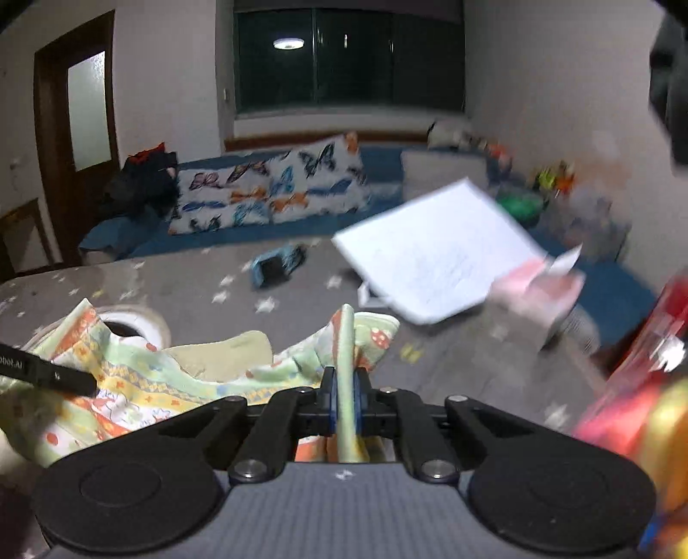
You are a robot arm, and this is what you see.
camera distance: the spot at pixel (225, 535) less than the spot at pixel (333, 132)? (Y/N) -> Y
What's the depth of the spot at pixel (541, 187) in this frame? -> 5.0 ft
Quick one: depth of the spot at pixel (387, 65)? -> 7.1 ft
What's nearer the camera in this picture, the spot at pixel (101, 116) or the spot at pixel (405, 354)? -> The spot at pixel (405, 354)
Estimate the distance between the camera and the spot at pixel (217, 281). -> 1.5 ft
